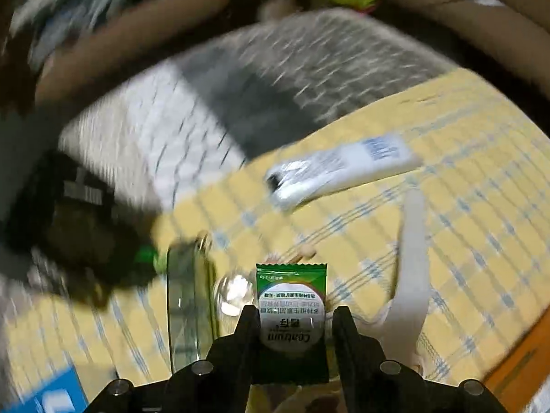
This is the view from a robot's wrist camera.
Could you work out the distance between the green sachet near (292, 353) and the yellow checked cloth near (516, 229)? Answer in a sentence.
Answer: The straight-line distance between the green sachet near (292, 353) and the yellow checked cloth near (516, 229) is 25.2 centimetres.
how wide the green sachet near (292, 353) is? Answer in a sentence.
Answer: To grasp the green sachet near (292, 353), the gripper must open about 2.7 centimetres.
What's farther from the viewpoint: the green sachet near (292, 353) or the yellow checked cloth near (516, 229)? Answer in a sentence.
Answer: Comparing the yellow checked cloth near (516, 229) and the green sachet near (292, 353), the more distant object is the yellow checked cloth.
